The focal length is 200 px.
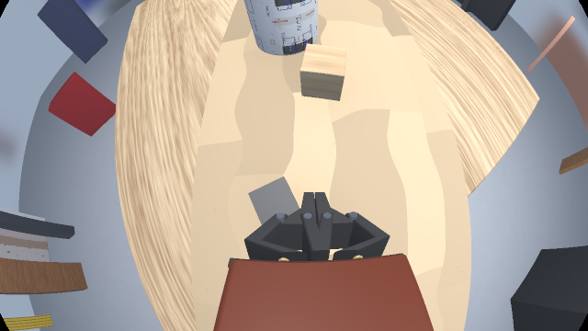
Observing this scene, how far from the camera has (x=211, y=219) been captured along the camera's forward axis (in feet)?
0.520

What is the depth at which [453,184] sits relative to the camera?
0.149m

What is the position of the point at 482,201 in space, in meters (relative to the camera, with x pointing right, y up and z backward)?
(0.963, -0.185, -0.718)

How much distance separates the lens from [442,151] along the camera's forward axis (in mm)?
159

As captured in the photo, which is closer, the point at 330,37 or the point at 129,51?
the point at 330,37

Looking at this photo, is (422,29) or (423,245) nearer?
(423,245)

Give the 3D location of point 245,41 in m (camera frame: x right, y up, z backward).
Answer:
(-0.060, 0.154, -0.219)

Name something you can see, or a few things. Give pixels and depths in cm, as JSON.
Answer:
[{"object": "cube", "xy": [273, 199], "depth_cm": 13.3}]

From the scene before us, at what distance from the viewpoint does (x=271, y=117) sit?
18.2 centimetres

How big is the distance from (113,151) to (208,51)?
4.335 ft

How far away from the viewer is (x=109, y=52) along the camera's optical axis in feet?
4.690

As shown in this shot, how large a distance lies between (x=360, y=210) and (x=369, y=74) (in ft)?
0.454

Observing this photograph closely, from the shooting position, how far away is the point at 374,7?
23.0cm

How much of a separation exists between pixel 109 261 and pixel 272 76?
1385 mm

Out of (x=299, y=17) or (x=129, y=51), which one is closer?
(x=299, y=17)

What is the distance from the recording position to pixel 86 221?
853mm

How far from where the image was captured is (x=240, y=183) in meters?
0.166

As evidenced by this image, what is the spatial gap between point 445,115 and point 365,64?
0.102 meters
